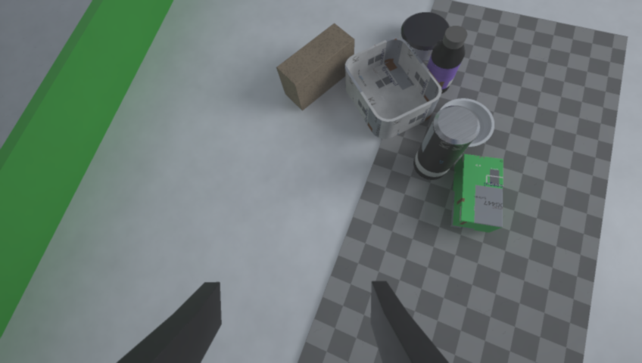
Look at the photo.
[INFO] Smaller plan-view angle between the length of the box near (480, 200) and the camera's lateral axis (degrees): 79
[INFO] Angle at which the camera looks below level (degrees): 70
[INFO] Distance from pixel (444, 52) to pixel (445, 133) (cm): 16.4
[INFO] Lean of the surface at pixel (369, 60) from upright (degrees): 0
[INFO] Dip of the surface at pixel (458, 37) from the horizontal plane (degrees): 1
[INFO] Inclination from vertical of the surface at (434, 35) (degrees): 90
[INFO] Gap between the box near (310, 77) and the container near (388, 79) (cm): 1.2
